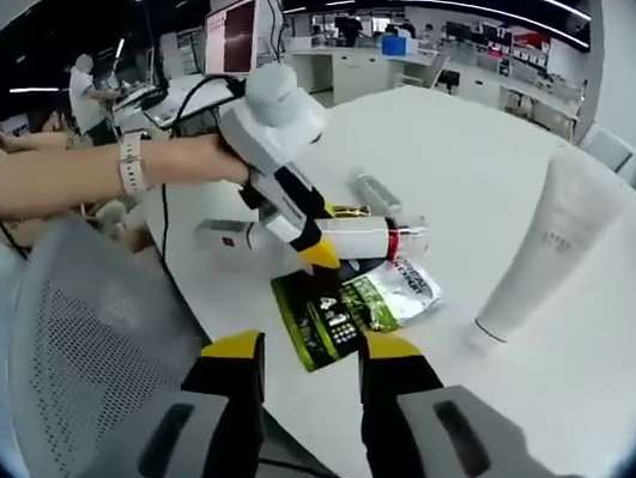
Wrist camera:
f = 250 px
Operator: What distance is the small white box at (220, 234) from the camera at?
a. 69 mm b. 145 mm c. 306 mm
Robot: c
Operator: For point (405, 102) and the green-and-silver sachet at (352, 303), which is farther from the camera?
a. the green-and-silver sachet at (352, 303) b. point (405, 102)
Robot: b
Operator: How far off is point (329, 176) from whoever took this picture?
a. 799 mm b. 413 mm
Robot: b
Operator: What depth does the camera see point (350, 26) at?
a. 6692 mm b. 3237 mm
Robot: b
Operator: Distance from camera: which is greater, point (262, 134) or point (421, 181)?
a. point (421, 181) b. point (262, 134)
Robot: a
